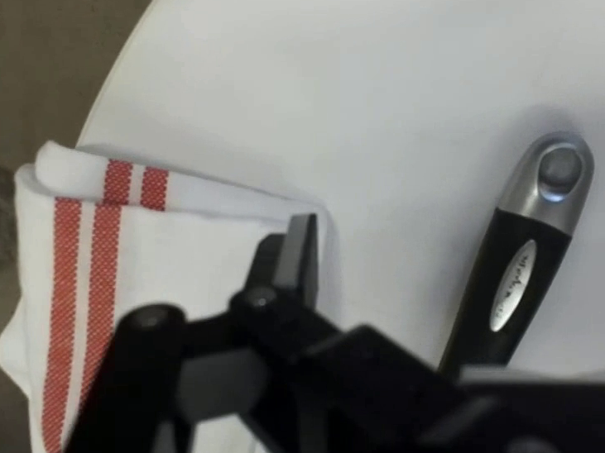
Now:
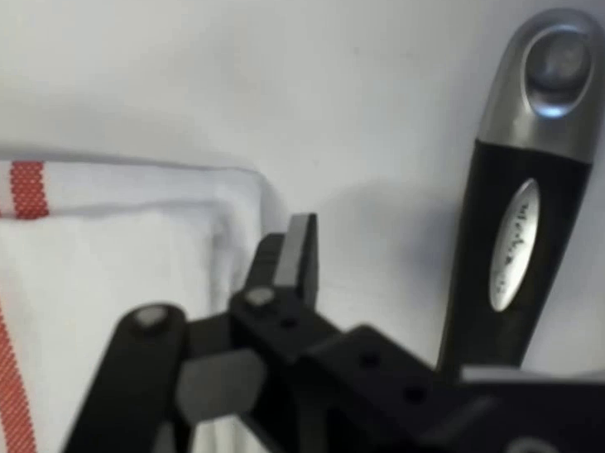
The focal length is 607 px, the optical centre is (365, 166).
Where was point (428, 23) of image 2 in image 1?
[477, 124]
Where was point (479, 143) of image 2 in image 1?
[498, 210]
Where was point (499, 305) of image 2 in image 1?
[495, 326]
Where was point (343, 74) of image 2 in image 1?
[410, 147]
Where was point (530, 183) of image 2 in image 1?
[531, 242]
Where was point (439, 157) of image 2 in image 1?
[464, 217]
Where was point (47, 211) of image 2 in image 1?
[164, 208]
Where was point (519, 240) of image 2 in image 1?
[517, 281]
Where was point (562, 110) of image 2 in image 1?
[559, 197]
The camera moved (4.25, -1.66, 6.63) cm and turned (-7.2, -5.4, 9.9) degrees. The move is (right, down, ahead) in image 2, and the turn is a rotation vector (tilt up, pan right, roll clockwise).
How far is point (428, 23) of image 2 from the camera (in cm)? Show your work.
Match in image 1: (477, 124)
Lens distortion: small
Without the rotation = (477, 124) rotated by (7.2, 5.4, -9.9) degrees = (524, 20)
Disparity in x = 524 - 428 = 96 px
Pixels from centre = 524 - 365 = 159 px
Depth = (focal length * move right - pixels from centre * move ahead) / disparity = (607 * 4.25 - 159 * 6.63) / 96 = (2579.75 - 1054.17) / 96 = 1525.58 / 96 = 15.9 cm
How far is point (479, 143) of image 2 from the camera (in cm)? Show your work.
Match in image 1: (498, 210)
Lens distortion: small
Without the rotation = (498, 210) rotated by (7.2, 5.4, -9.9) degrees = (559, 105)
Disparity in x = 559 - 479 = 80 px
Pixels from centre = 559 - 365 = 194 px
Depth = (focal length * move right - pixels from centre * move ahead) / disparity = (607 * 4.25 - 194 * 6.63) / 80 = (2579.75 - 1286.22) / 80 = 1293.53 / 80 = 16.2 cm
